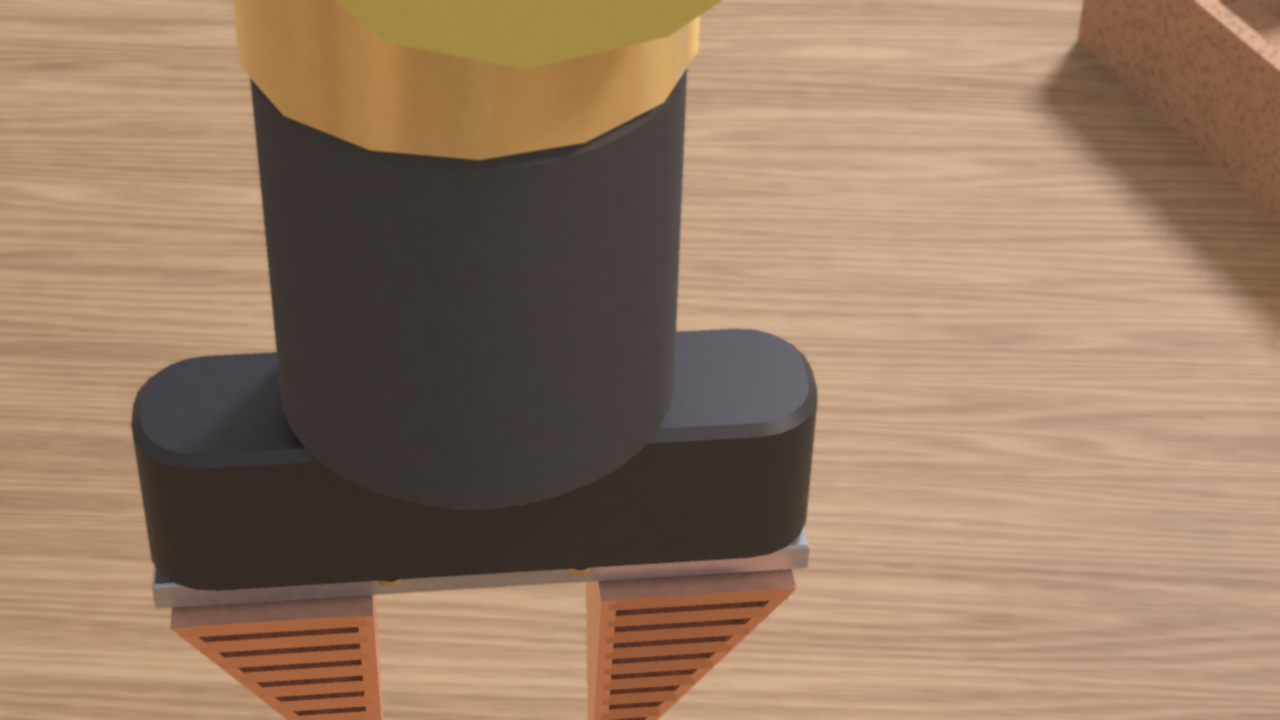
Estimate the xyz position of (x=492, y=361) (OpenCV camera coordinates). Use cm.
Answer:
(-2.3, 0.0, 35.2)

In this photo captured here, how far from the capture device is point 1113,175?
1.149m

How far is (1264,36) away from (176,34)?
58.9cm

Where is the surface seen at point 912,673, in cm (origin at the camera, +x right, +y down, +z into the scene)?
(10.8, 12.4, 90.5)

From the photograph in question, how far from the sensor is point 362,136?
0.327m

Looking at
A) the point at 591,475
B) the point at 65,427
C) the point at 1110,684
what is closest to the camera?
the point at 591,475

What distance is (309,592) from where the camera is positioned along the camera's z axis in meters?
0.410

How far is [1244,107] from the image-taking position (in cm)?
112.0

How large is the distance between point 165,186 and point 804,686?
442mm

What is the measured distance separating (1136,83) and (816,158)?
0.592 feet

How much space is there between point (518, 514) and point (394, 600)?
0.546 metres

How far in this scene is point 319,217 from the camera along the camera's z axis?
34.4cm

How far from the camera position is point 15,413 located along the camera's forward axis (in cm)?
101.9

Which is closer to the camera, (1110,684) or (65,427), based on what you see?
(1110,684)

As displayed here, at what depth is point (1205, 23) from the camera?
1129 millimetres

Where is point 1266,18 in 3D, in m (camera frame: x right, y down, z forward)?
(0.342, -0.186, 1.250)

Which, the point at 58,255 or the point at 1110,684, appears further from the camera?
the point at 58,255

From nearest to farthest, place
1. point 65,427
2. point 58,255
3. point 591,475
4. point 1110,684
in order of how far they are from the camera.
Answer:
point 591,475
point 1110,684
point 65,427
point 58,255

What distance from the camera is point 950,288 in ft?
3.552

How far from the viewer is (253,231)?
1.116m

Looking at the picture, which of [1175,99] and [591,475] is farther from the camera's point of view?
[1175,99]

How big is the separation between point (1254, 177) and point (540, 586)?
43.2 cm

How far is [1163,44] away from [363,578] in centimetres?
84.9
